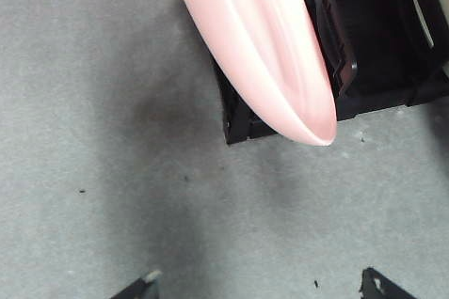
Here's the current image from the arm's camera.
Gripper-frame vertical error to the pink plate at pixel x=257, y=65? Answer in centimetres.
5.3 cm up
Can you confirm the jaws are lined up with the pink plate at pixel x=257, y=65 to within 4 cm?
Nope
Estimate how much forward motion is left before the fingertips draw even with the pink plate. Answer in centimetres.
8.7 cm
